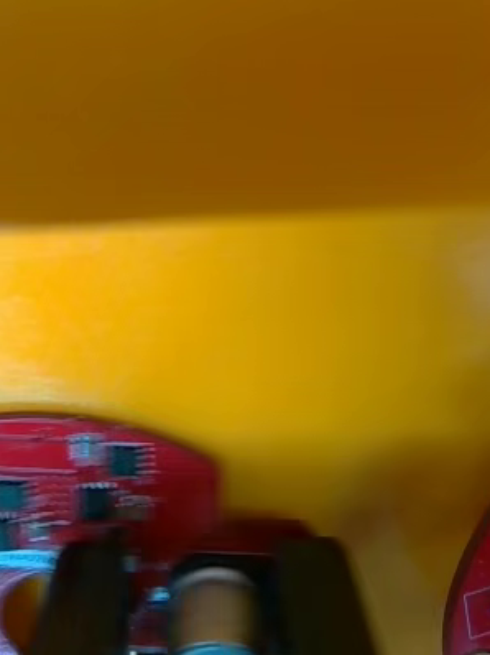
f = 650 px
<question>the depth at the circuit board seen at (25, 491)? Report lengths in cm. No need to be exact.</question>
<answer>10 cm.</answer>
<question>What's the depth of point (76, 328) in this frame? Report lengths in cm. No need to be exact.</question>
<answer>9 cm.</answer>
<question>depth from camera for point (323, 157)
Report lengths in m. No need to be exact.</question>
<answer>0.08 m.</answer>
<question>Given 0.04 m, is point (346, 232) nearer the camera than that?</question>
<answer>No.</answer>
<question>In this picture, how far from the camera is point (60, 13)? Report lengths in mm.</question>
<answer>76 mm.</answer>
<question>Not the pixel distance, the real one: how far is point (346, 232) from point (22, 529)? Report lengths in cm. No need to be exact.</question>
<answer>7 cm.</answer>
